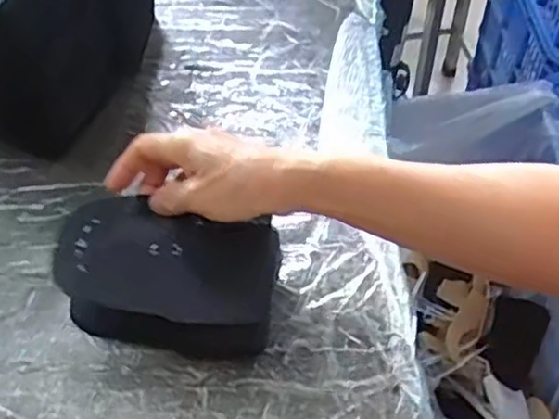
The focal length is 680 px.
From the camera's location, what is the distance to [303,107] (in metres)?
0.612

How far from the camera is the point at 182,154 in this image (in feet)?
1.445

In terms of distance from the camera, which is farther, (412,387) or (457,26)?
(457,26)

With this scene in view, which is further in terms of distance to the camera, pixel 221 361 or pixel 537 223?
pixel 221 361

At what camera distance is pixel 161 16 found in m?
0.709

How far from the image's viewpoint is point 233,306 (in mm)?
447

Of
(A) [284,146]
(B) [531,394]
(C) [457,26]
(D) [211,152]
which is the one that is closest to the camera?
(D) [211,152]

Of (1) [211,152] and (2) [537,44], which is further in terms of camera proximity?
(2) [537,44]

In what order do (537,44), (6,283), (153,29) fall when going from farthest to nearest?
(537,44)
(153,29)
(6,283)

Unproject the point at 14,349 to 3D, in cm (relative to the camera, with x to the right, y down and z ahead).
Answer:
(-18.5, 9.8, 48.2)

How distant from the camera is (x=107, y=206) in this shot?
18.86 inches

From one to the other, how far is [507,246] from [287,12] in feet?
1.342

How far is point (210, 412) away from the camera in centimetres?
44.3

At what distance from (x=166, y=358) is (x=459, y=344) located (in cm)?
58.2

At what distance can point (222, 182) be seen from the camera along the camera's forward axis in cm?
42.5

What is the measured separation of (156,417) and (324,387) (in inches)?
4.35

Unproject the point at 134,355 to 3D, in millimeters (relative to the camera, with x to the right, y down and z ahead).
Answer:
(-99, 100, 472)

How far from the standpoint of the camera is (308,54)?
2.177 ft

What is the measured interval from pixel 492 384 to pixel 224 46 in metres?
0.542

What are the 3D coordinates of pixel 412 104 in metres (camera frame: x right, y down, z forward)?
(0.180, -0.142, 0.917)

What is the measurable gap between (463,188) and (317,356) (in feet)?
0.524

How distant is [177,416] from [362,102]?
320mm

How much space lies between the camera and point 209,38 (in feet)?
2.252
